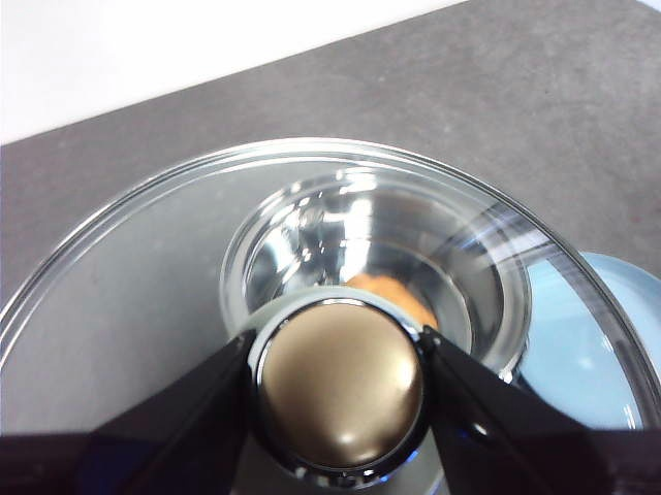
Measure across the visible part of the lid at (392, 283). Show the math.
Physical size: about 20.1 cm
Opposite edges: (23, 286), (600, 282)
Apparent size = sqrt((600 - 23)^2 + (286 - 282)^2) = 577 px
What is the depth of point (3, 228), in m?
0.572
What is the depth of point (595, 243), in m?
0.552
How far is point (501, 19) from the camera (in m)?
0.855
